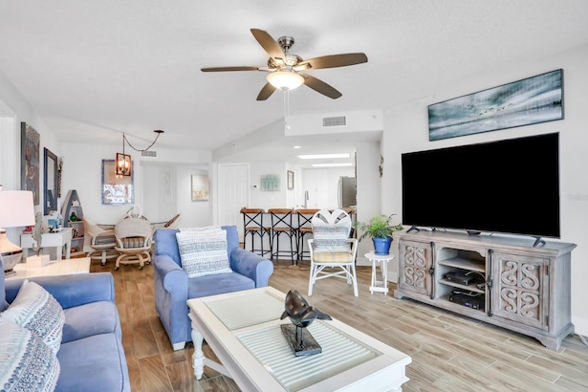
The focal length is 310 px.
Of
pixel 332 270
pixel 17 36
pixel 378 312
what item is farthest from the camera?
pixel 332 270

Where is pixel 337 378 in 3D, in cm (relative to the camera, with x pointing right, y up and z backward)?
(18, -73, -124)

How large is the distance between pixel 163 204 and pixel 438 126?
8.36m

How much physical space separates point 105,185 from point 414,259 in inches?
262

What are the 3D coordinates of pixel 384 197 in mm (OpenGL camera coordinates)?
(1284, -20, -4346)

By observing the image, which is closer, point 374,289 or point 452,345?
point 452,345

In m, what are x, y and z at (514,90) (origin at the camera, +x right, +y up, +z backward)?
(2.13, 1.02, -2.96)

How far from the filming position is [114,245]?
5.44 metres

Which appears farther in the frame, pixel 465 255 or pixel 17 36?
pixel 465 255

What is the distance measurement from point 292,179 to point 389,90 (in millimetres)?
5379

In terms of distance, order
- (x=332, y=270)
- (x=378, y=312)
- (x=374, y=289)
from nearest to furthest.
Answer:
(x=378, y=312), (x=374, y=289), (x=332, y=270)

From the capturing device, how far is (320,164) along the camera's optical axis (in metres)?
9.05

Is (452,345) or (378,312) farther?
(378,312)

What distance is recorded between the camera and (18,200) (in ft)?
7.21

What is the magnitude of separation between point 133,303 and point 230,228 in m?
1.41

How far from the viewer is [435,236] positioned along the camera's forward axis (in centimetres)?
317

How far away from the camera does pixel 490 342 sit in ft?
8.08

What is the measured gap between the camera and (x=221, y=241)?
3029 mm

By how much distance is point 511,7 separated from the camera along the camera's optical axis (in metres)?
2.04

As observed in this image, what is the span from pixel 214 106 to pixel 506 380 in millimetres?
4122

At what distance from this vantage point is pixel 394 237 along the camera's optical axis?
395cm

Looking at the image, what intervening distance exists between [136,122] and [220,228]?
3.06m

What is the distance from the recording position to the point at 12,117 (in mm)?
3268
